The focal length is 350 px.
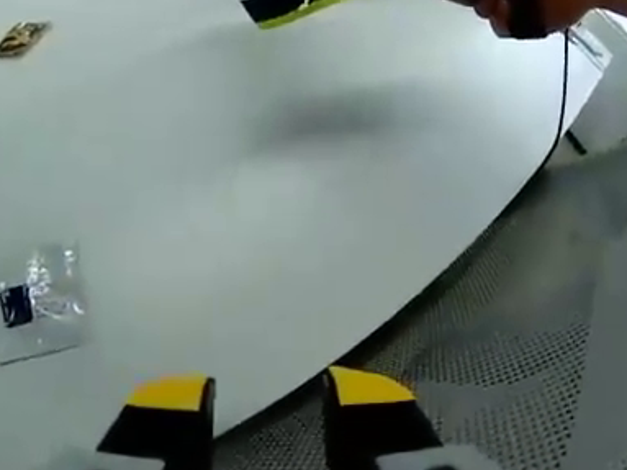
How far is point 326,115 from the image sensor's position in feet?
0.814

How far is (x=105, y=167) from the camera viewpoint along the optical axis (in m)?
0.185

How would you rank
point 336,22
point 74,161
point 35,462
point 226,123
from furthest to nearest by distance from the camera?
point 336,22 → point 226,123 → point 74,161 → point 35,462

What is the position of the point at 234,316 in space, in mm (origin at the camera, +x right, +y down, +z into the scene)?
(-39, 42, 170)

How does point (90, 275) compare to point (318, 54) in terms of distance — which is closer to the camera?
point (90, 275)

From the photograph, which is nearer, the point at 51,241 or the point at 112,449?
the point at 112,449

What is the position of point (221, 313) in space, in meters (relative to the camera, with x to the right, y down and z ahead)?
(-0.046, 0.040, 0.169)

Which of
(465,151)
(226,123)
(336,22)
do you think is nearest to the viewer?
(226,123)

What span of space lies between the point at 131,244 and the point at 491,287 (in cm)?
23.2

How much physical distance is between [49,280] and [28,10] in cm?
36.5

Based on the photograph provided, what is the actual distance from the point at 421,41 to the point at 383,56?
3.37 inches

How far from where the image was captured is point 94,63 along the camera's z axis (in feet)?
0.722

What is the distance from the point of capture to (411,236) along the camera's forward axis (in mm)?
219

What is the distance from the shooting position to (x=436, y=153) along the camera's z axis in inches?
10.29

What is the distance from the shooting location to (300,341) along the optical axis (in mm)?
173

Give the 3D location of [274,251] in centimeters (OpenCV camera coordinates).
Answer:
(-2.2, 0.9, 19.1)

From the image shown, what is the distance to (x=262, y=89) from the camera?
0.245 metres

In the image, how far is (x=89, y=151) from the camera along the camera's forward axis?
18.6 cm

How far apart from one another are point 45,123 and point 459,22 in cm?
54.7

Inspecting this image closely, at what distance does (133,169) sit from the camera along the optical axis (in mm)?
189

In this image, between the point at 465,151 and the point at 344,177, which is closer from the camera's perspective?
the point at 344,177

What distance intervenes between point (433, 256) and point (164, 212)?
0.168m

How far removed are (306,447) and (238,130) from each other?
19.8 centimetres
